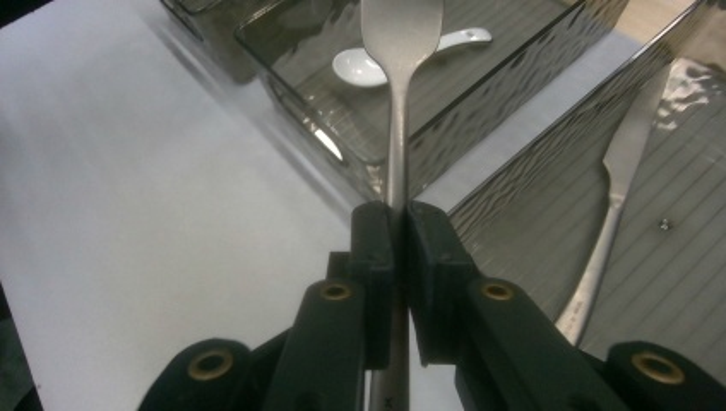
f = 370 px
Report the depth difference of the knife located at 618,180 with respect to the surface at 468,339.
6.9 inches more distance.

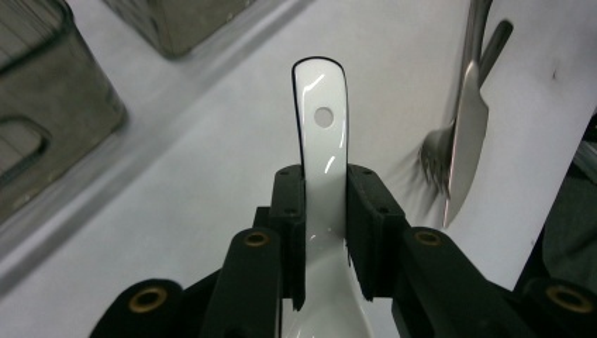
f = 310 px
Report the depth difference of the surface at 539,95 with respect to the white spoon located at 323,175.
6.2 inches more distance.

